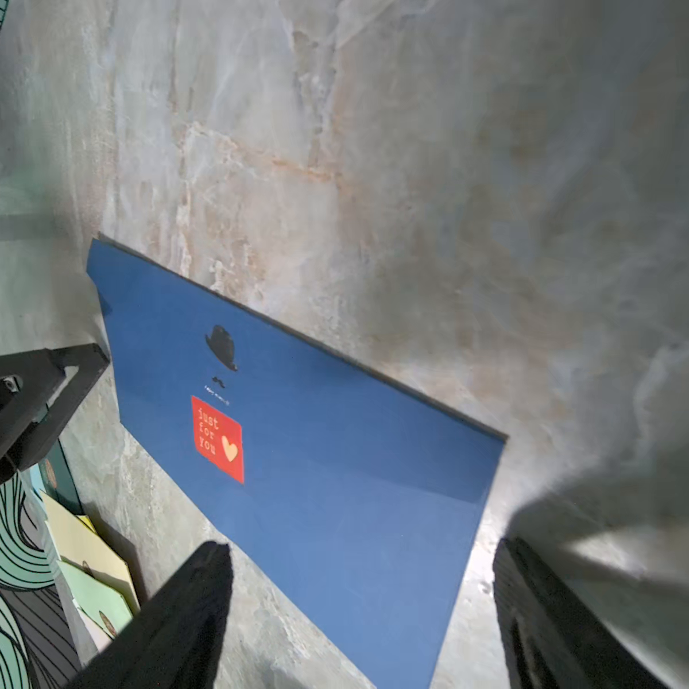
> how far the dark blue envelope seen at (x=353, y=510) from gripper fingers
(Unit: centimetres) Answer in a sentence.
I'd put it at 3.1cm.
